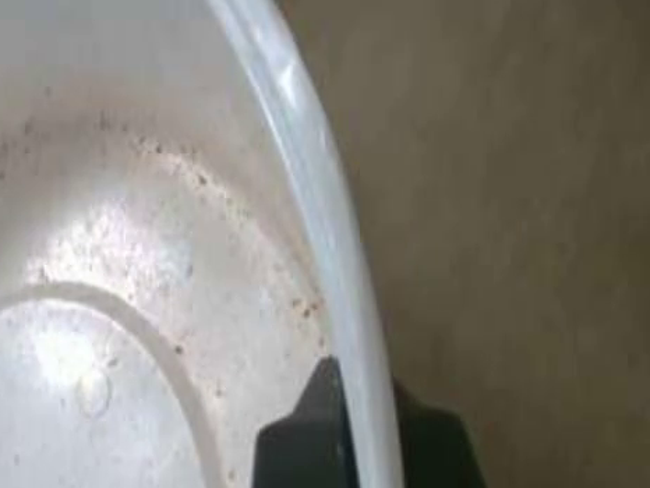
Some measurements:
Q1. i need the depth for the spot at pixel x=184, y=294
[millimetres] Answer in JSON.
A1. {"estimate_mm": 177}

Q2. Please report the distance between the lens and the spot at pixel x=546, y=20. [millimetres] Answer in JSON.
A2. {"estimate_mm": 929}

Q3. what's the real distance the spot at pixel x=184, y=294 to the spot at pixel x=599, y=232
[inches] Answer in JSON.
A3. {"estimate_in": 31.5}

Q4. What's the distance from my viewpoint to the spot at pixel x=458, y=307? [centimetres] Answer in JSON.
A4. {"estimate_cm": 99.5}

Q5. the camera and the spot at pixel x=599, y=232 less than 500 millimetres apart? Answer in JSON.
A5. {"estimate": false}

